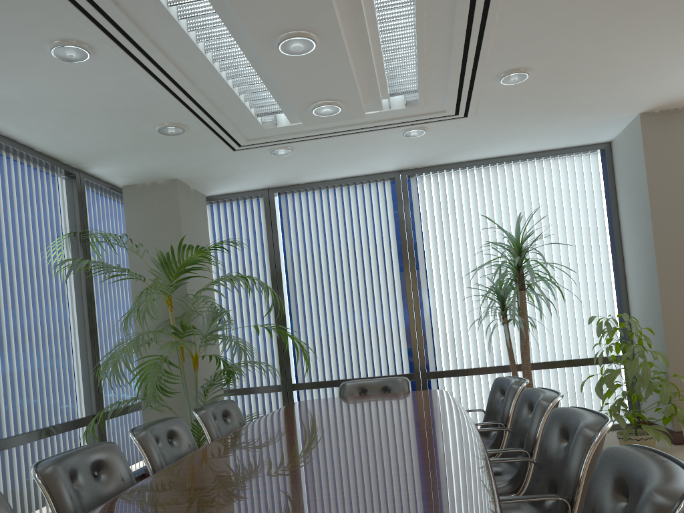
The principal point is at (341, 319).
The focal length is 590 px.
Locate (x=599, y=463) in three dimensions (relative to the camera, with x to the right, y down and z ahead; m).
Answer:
(0.81, 0.45, 1.86)

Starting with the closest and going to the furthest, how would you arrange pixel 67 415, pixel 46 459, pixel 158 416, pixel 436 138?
1. pixel 46 459
2. pixel 67 415
3. pixel 436 138
4. pixel 158 416

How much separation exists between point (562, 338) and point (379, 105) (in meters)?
3.48

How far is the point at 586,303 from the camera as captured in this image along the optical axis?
6.36m

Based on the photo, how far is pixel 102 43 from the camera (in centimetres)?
330

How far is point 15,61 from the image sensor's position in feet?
11.2

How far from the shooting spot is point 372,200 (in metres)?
6.73

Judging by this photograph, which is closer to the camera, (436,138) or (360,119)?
(360,119)

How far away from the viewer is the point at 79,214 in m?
5.38

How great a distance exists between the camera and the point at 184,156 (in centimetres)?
538

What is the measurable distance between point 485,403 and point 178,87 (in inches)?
176

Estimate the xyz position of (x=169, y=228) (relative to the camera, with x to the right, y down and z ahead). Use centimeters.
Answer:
(-176, -93, 604)

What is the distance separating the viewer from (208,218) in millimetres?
6999

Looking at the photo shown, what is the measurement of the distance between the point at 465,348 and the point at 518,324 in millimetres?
720

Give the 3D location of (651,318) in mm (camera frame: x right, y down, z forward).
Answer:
(2952, -2, 5616)

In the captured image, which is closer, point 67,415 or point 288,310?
point 67,415

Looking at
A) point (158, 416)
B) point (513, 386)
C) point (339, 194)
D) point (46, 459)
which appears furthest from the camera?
point (339, 194)

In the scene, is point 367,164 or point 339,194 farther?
point 339,194

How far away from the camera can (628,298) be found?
6.20 m

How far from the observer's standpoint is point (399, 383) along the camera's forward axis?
5.27m

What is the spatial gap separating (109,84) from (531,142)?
4071mm

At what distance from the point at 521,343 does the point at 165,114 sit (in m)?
3.83

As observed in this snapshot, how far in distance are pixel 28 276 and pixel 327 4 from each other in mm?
3353
